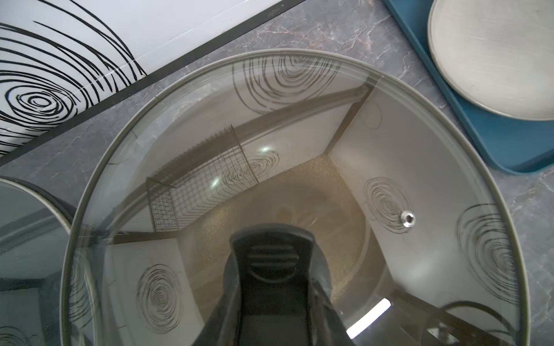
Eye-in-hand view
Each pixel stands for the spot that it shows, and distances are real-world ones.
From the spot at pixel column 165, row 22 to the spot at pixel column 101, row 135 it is 0.179 m.
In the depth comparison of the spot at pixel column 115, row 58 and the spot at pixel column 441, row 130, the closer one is the spot at pixel column 441, row 130.
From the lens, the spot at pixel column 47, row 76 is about 0.262 m away.
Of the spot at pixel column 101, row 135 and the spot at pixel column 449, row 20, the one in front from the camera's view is the spot at pixel column 449, row 20.
